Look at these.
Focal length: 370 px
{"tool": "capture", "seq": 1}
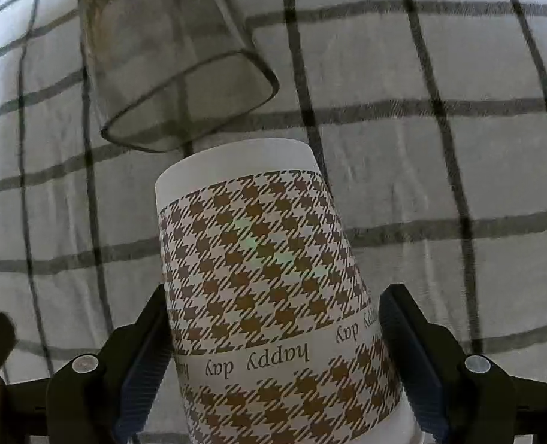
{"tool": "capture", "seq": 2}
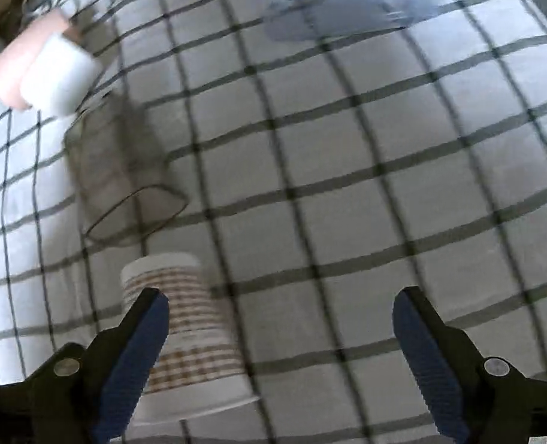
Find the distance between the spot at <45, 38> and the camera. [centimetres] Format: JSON {"answer_cm": 27.7}
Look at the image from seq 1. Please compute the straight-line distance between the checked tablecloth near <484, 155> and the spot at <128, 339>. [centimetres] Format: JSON {"answer_cm": 14.8}
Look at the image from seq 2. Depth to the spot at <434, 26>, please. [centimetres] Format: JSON {"answer_cm": 22.9}
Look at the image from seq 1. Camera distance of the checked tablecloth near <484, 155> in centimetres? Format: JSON {"answer_cm": 13.7}
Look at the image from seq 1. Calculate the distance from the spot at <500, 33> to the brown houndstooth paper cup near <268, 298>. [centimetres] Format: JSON {"answer_cm": 15.9}
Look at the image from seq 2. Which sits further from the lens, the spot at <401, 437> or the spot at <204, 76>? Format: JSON {"answer": "spot at <204, 76>"}
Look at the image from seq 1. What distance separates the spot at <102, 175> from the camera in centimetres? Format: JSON {"answer_cm": 17.7}
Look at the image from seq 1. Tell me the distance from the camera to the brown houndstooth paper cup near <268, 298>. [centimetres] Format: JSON {"answer_cm": 8.4}
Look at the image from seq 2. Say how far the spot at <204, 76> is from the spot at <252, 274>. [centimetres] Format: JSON {"answer_cm": 16.0}
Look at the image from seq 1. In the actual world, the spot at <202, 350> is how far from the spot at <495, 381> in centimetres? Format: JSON {"answer_cm": 7.0}
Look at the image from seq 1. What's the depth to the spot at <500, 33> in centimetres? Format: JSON {"answer_cm": 13.4}
